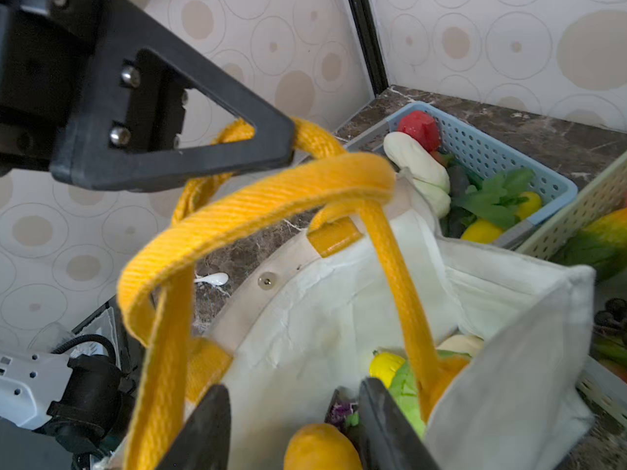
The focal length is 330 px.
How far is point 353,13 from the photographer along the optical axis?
0.704m

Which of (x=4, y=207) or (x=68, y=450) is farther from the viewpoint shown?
(x=4, y=207)

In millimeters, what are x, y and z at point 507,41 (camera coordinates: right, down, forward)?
(314, -297, 537)

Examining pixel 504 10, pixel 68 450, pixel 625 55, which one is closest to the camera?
pixel 68 450

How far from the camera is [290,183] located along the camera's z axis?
100 mm

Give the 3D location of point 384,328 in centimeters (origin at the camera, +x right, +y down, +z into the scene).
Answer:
(7.1, 8.9, 35.3)

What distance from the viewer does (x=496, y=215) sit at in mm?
399

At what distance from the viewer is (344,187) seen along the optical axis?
0.104 meters

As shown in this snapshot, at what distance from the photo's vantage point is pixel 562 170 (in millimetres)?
481

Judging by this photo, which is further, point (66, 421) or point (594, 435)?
point (66, 421)

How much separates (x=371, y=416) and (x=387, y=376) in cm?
26.9

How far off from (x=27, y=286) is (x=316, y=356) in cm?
61.4

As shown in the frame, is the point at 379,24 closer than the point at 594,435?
No

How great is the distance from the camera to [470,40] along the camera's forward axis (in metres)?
0.581

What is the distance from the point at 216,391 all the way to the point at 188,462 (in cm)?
2.0

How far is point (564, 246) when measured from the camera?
0.378m

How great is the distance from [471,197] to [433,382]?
1.016 ft

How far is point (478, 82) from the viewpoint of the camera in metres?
0.623

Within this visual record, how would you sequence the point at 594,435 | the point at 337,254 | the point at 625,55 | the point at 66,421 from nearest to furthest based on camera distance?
the point at 337,254 < the point at 594,435 < the point at 66,421 < the point at 625,55

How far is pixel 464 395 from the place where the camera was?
0.177 m

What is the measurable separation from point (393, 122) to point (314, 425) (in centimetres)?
45.1

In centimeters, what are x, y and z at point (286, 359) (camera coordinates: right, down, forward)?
(-2.5, 10.3, 30.3)

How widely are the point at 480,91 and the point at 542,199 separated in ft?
1.019
